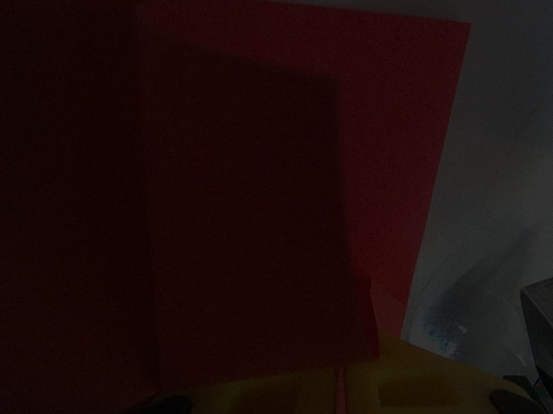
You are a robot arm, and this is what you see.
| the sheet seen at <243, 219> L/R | Left. |
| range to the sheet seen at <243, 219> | 6.4 centimetres. |
